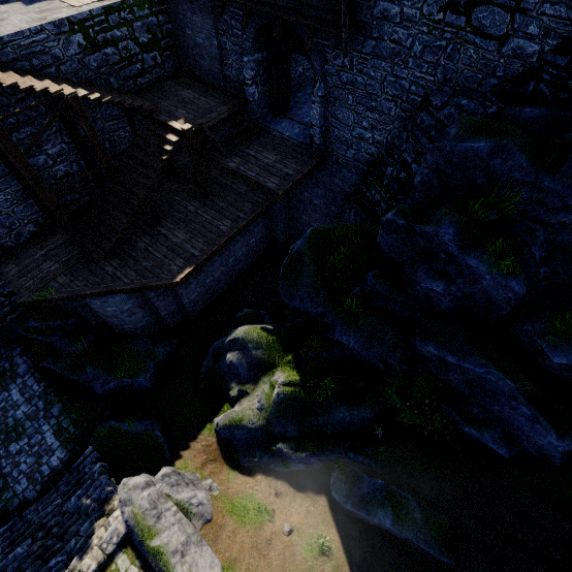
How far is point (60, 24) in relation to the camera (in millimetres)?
10792

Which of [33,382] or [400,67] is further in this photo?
[33,382]

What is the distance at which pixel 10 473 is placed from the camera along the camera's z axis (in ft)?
40.1

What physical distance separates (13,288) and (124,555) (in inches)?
370

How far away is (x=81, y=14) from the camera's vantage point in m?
11.1

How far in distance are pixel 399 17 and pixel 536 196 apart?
5882mm

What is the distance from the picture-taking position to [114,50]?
12348 mm

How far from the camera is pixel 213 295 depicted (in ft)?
53.9

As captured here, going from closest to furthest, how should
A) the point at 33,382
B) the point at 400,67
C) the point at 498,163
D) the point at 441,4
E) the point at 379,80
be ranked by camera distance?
the point at 498,163
the point at 441,4
the point at 400,67
the point at 379,80
the point at 33,382

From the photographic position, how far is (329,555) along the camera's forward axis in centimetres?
956

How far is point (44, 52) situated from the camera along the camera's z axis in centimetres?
1088

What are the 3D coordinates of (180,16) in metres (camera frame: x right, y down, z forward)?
(-4.05, -10.48, 12.84)

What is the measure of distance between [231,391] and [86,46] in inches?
526

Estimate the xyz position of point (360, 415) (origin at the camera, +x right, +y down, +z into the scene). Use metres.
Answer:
(2.41, 4.10, 10.46)

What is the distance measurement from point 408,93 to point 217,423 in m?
12.7

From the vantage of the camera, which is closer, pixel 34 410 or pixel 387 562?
pixel 387 562

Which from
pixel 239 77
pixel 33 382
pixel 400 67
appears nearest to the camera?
pixel 400 67

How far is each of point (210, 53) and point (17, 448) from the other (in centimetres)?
1662

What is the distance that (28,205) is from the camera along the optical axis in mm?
12952

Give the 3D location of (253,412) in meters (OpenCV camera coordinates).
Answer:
(-1.10, 4.42, 11.77)

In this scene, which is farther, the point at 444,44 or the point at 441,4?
the point at 444,44

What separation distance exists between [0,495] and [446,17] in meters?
19.6

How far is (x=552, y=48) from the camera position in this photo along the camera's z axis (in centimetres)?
690
